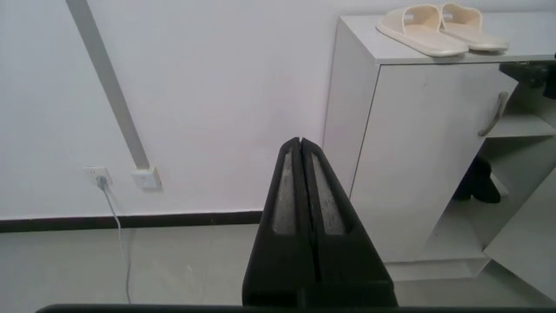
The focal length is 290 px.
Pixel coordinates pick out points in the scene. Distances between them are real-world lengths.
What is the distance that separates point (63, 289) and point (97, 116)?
0.490m

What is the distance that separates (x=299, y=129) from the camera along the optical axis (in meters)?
0.674

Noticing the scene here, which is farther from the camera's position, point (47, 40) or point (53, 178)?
point (53, 178)

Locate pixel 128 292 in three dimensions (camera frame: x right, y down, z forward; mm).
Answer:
(-391, 351, 739)

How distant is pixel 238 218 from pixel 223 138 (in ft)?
0.940

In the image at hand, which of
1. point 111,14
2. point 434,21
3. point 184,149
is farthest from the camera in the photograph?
point 184,149

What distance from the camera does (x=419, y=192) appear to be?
516mm

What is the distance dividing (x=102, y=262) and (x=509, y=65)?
994 millimetres

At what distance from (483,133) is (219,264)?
0.690m

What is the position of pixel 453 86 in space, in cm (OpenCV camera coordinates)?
(24.2, -10.1, 37.8)

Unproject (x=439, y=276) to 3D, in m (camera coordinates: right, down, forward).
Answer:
(0.467, 0.333, 0.791)

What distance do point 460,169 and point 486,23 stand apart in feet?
0.850

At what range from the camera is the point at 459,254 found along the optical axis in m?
0.705

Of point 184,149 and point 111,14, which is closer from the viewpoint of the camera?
point 111,14

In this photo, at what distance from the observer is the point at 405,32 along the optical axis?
38.5 centimetres

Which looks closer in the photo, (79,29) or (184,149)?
(79,29)

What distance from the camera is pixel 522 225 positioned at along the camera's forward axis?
591 mm

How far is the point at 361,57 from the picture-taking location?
40.1cm

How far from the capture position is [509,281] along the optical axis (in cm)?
78.4

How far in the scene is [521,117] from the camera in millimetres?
572

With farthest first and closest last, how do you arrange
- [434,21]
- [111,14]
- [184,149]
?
[184,149] → [111,14] → [434,21]

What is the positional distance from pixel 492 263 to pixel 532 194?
378mm

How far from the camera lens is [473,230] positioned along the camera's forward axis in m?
0.730
